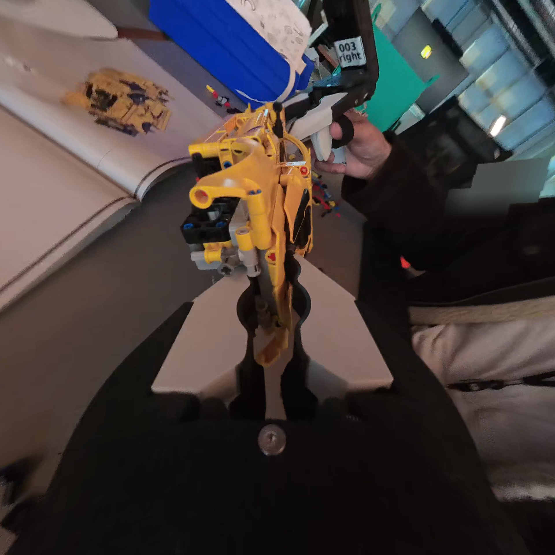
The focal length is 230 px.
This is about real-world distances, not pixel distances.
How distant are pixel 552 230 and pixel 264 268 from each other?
0.414 metres

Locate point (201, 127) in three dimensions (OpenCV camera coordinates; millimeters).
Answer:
(-111, -218, 337)

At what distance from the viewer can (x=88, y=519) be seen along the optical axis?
39 millimetres

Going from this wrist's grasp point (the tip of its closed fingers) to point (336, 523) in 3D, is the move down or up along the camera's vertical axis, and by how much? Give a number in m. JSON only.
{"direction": "down", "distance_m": 0.056}

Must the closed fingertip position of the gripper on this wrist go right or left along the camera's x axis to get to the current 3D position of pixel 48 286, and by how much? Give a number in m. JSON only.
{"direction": "left", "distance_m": 0.150}

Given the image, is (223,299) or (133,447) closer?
(133,447)

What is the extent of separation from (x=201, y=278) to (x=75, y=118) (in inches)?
6.66

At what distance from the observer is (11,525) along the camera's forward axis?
0.101 meters

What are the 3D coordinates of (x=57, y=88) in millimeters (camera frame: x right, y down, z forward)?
(-195, -168, 206)

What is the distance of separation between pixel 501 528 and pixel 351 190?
1.326 ft

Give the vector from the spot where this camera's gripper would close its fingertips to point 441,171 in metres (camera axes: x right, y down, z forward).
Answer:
(0.781, -0.491, 0.958)

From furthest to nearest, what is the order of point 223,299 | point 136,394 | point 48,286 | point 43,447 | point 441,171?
1. point 441,171
2. point 48,286
3. point 43,447
4. point 223,299
5. point 136,394

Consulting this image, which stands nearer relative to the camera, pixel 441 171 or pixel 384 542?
pixel 384 542

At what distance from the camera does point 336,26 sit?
0.270 metres

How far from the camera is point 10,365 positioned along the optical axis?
0.416 feet

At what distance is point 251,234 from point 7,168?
19.3cm

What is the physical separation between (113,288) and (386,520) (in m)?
0.197

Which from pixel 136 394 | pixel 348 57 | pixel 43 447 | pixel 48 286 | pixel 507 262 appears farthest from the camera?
pixel 507 262

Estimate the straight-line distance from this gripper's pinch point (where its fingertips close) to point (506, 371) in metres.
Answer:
0.342

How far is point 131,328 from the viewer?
16.7 cm

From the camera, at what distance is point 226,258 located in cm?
10.2

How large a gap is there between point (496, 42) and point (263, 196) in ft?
24.999

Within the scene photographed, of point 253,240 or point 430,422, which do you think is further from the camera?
point 253,240

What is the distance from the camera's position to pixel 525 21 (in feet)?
13.090

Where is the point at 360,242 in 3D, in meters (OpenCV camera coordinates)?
(0.162, -0.067, 0.453)

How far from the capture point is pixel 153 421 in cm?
5.6

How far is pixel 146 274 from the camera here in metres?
0.192
